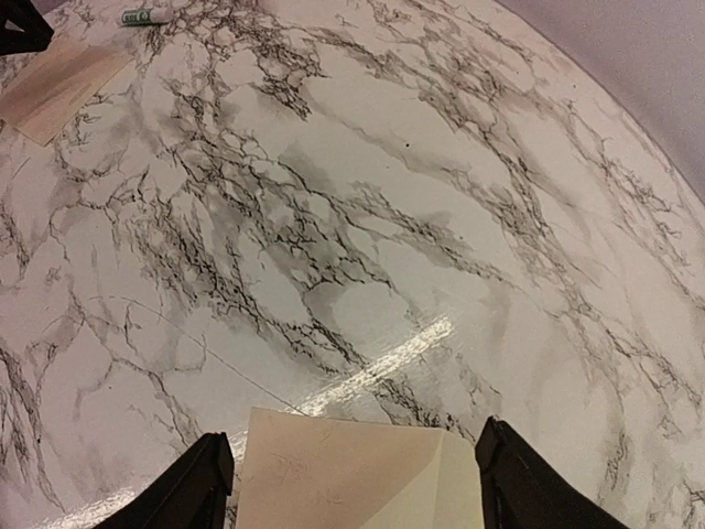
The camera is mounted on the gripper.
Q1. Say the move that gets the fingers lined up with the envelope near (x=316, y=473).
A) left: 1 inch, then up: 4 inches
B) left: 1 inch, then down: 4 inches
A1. B) left: 1 inch, then down: 4 inches

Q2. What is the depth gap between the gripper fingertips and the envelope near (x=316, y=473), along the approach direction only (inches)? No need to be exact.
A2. 2 inches

